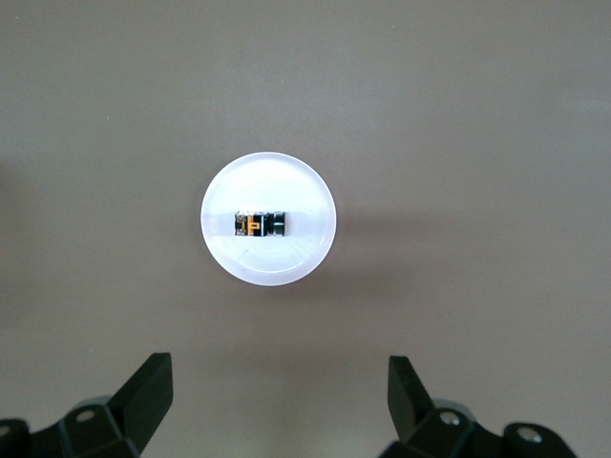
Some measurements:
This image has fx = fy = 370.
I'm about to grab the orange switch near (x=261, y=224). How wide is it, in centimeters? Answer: My estimate is 3.3 cm.
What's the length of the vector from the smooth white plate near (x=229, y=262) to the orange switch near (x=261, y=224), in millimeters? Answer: My estimate is 83 mm.
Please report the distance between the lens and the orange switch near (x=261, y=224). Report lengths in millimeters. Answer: About 488 mm from the camera.
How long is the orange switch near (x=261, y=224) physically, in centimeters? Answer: 6.7 cm.
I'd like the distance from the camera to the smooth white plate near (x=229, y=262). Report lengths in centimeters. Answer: 52.8 cm from the camera.
